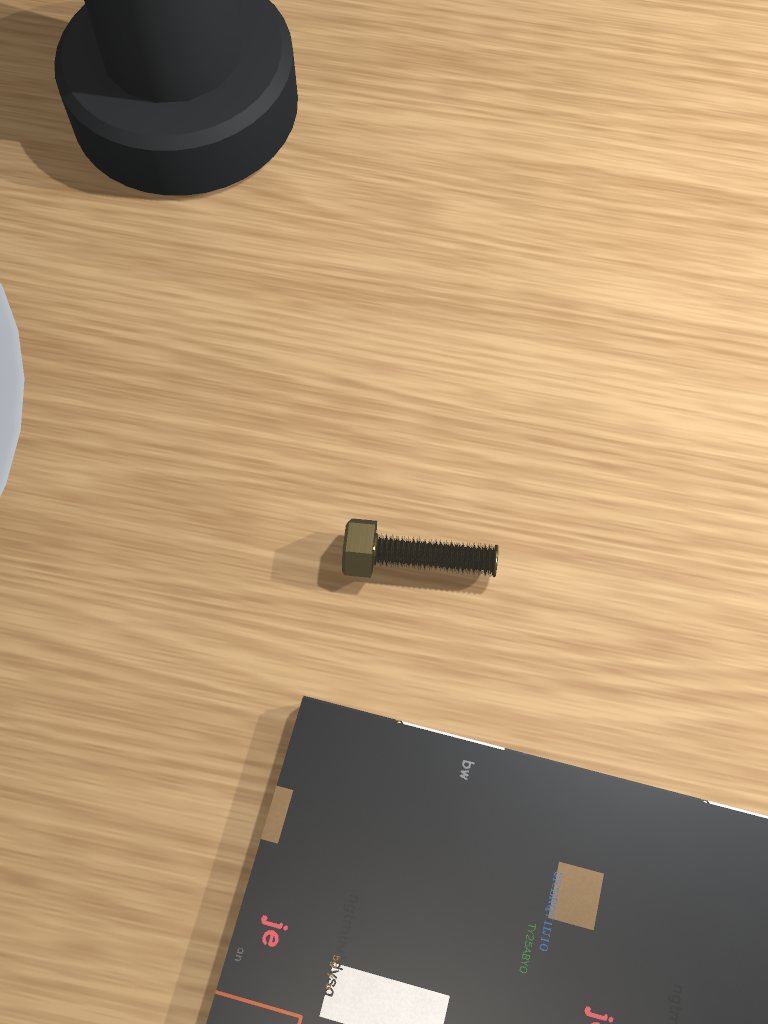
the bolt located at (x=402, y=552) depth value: 39.5 cm
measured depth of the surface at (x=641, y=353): 44.2 cm
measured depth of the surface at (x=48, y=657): 39.6 cm
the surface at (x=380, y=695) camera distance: 39.0 cm
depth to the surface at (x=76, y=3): 51.4 cm
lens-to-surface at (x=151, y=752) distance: 38.3 cm
